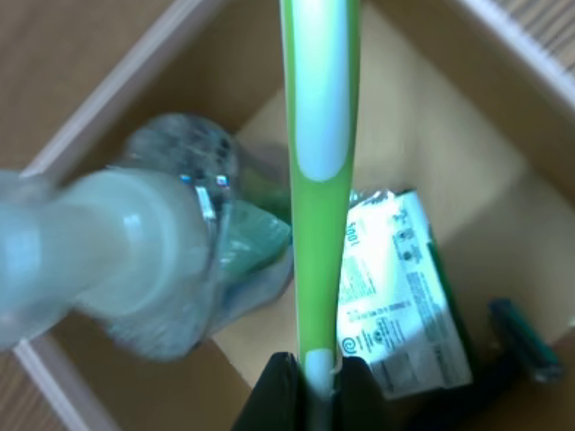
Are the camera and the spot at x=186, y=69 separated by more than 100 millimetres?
Yes.
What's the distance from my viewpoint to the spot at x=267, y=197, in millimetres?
About 183 millimetres.
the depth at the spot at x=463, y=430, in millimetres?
About 212 millimetres.
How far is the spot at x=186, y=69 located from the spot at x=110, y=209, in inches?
About 2.8 inches.
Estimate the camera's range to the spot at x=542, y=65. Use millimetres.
About 119 millimetres.
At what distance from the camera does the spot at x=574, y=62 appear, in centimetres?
About 20.6 centimetres.
